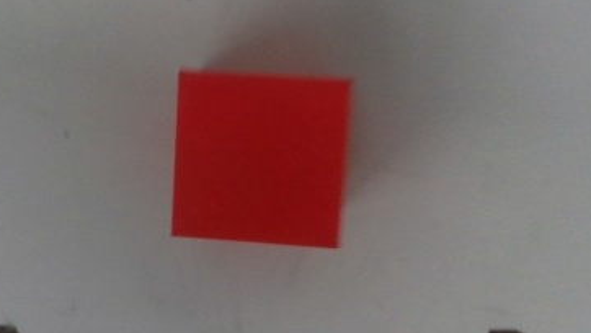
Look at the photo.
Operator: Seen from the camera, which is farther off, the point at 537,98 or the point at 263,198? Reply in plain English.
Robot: It would be the point at 537,98.
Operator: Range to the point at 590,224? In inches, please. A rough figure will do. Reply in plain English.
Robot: Its depth is about 11 in.
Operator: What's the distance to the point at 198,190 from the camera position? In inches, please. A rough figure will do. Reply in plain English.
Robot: Around 8 in.
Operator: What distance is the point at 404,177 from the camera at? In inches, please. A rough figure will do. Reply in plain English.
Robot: Roughly 10 in from the viewpoint.
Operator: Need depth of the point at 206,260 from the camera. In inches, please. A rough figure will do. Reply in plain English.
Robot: The camera is 10 in from the point at 206,260.
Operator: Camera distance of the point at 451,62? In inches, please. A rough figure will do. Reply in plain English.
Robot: 10 in, roughly.
